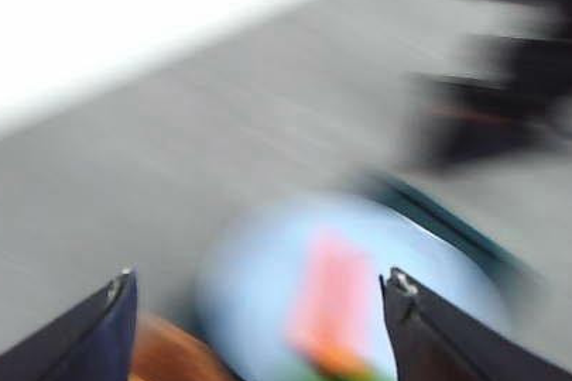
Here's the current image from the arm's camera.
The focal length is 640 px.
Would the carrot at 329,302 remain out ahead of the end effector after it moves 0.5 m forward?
no

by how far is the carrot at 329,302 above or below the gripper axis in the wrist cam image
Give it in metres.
0.211 m down

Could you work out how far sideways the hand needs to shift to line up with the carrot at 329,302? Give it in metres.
0.054 m to the right

